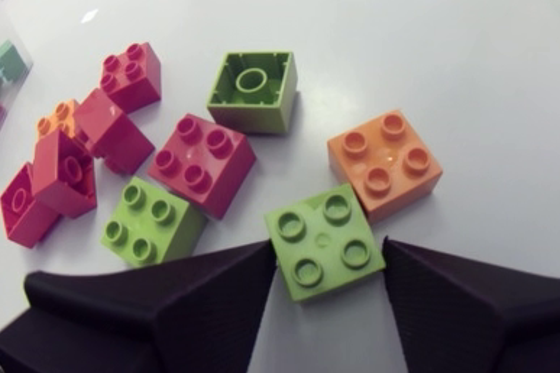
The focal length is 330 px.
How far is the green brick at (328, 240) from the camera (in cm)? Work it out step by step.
Real size ≈ 3.2 cm
Endpoints: (278, 259), (368, 226)
Apparent size = √((368 − 278)² + (259 − 226)²) = 96 px
Distance = focal length × real size ÷ apparent size = 330 × 3.2 ÷ 96 = 11.0 cm
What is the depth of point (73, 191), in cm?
11.7
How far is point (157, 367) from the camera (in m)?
0.04
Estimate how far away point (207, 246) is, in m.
0.12
